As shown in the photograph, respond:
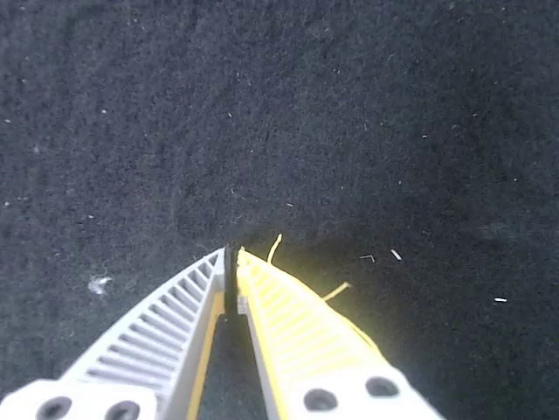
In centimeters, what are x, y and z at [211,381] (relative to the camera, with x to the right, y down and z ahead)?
(-1.9, 5.8, 13.2)

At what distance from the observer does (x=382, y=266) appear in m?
0.136

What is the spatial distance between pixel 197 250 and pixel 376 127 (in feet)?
0.246

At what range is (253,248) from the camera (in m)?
0.134

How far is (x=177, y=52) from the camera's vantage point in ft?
0.438

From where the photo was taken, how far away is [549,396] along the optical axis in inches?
5.26

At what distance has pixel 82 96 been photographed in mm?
132

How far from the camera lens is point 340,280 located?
0.441ft

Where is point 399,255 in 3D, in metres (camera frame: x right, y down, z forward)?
(0.044, 0.018, 0.136)

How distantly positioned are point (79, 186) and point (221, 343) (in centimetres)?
7.0

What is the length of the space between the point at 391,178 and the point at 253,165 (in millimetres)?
48

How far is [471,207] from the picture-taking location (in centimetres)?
13.8

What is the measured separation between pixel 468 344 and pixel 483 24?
111mm

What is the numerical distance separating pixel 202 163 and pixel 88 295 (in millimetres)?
57

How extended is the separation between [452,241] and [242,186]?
0.074 metres

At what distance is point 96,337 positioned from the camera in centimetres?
13.1

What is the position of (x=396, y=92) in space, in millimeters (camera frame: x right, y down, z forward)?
(44, -39, 139)

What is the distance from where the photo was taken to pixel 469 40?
5.54 inches
